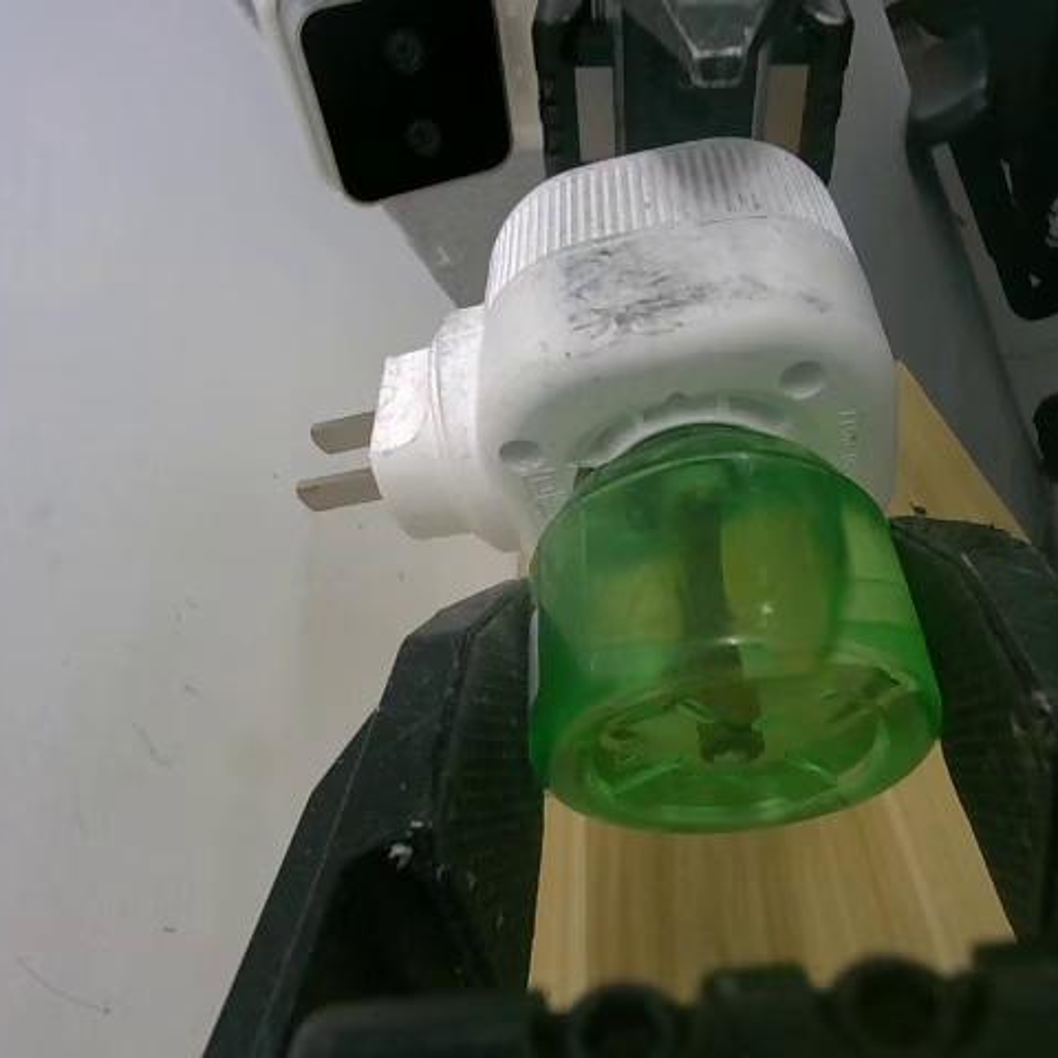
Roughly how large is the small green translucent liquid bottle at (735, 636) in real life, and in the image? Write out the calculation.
True span ~ 4.4 cm
Edge pixels: (735, 428), (735, 829)
Span in the image = 829 - 428 = 401 px
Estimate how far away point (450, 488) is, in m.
0.120
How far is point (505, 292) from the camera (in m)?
0.107
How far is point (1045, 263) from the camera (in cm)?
88.9
